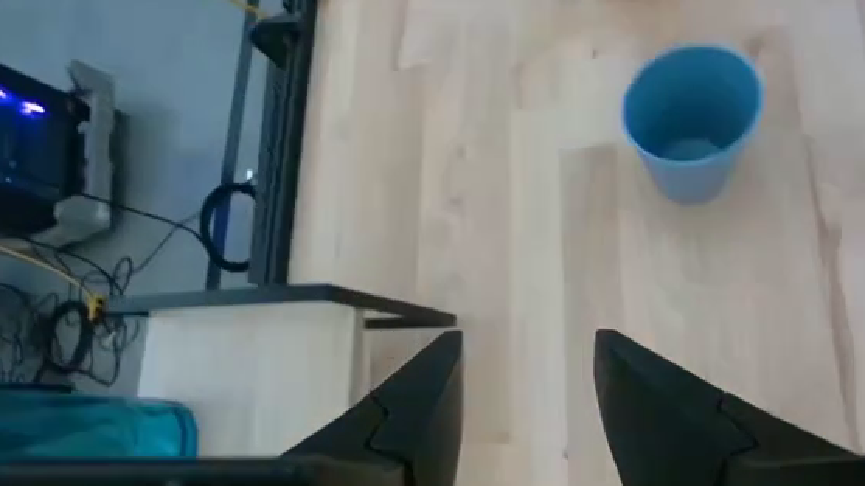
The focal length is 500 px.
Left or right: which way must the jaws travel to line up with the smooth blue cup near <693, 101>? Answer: right
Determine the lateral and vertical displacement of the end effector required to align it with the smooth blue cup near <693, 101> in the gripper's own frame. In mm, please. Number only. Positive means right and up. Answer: 137, 45
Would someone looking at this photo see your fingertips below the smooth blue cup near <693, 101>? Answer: yes
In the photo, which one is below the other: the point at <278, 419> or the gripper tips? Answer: the point at <278, 419>
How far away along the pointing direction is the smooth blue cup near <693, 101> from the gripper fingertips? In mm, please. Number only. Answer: 279
